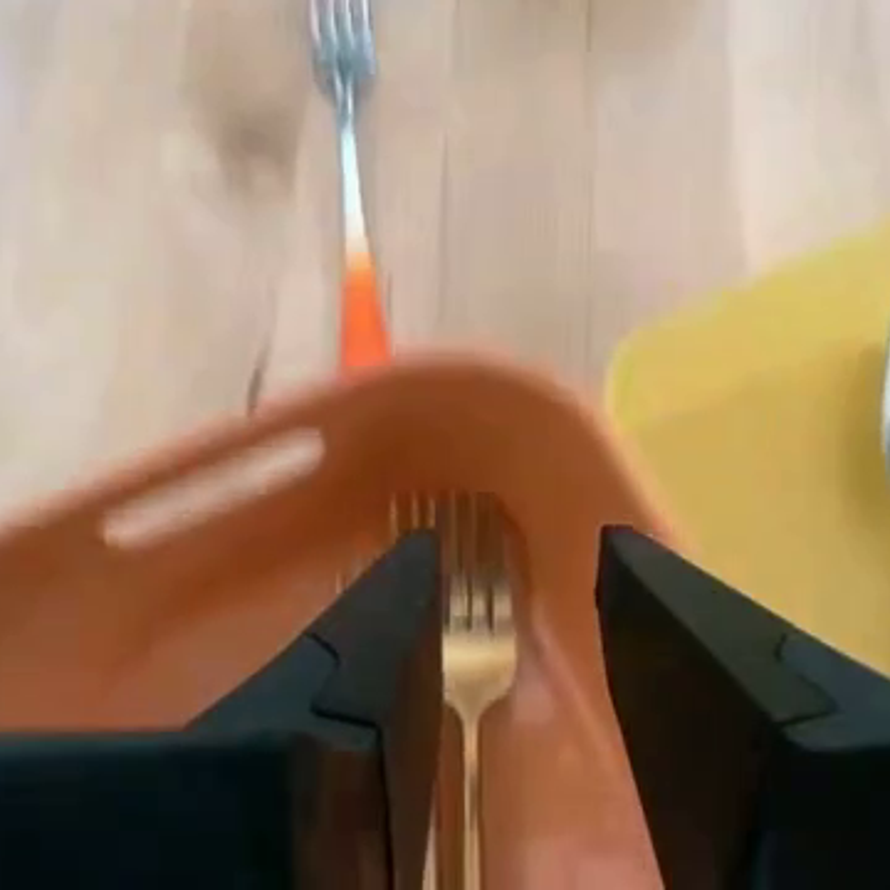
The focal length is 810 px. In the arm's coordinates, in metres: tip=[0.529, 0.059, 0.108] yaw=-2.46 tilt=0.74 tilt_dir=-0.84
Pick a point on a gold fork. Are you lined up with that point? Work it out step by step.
Gold fork: at (478, 621)
Where the gripper would land if lowered straight down: (490, 670)
Gap right in the picture: about -0.003 m
Gap up in the picture: about 0.011 m
Picture right, in the arm's axes = (cos(yaw), sin(yaw)) = (cos(-2.46), sin(-2.46)) = (-0.777, -0.630)
Picture up, in the arm's axes = (-sin(yaw), cos(yaw)) = (0.630, -0.777)
Move = gap right * picture right + gap up * picture up = -0.003 * (-0.777, -0.630) + 0.011 * (0.630, -0.777) = (0.009, -0.007) m
Target = tip + move = (0.529, 0.059) + (0.009, -0.007) = (0.538, 0.052) m
Distance to move = sqrt(0.009^2 + (-0.007)^2) = 0.011 m
Lined up (within 0.02 m)? 0.011 < 0.02, so yes
